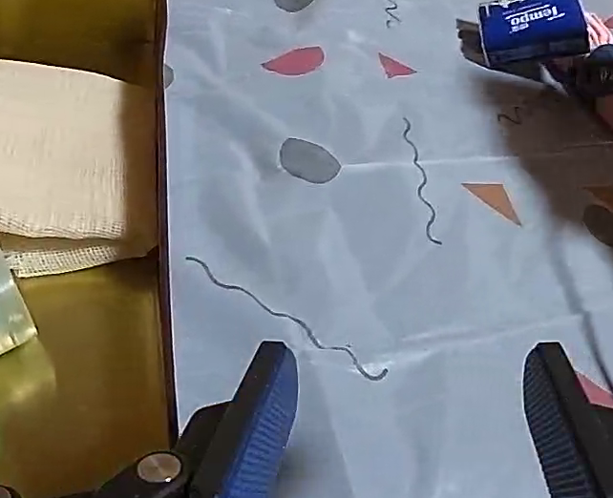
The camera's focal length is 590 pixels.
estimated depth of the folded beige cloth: 20.7 cm
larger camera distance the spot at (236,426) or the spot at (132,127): the spot at (132,127)
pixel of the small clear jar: not in view
